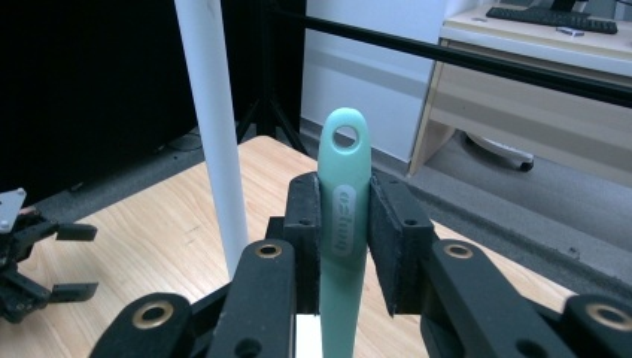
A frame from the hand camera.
Input: The spot at (x=248, y=70) or the pole at pixel (x=217, y=134): which one is nearer the camera?
Output: The pole at pixel (x=217, y=134)
Input: Camera-to-spot at (x=519, y=142) range? Round it. Write numbers in words.
Output: One hundred twenty-seven centimetres
Input: distance between the spot at (x=248, y=70) and the pole at pixel (x=217, y=134)? Round it. Write numbers in words.
Output: One hundred sixty-three centimetres
Input: Which one is less deep in the scene, the spot at (x=424, y=51) or the spot at (x=281, y=178)?
Output: The spot at (x=281, y=178)
Input: Depth estimate for the spot at (x=43, y=272), please. Round it. Write numbers in words.
Output: Forty-three centimetres
Input: What distance is the spot at (x=81, y=37) from the camera at? Round it. Write numbers in words.
Output: One hundred eleven centimetres
